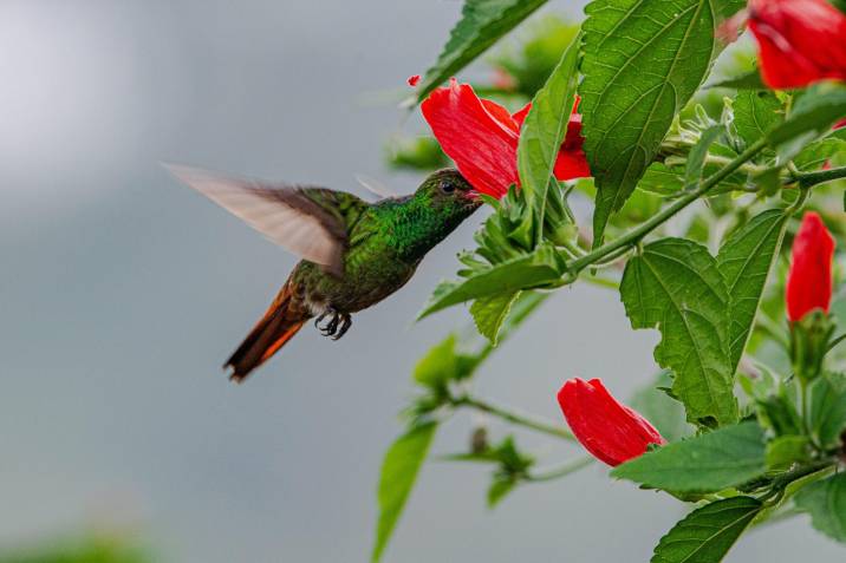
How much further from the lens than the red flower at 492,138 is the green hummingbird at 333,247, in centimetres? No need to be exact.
About 14 cm.
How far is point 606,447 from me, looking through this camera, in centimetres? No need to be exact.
Somewhere near 56 cm.
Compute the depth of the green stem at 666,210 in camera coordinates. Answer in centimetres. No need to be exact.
53 cm from the camera.
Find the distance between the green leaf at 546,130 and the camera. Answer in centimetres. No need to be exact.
Depth: 53 cm.
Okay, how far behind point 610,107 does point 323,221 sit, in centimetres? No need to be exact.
That's about 17 cm.
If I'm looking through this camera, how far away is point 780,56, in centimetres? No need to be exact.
46 cm, roughly.
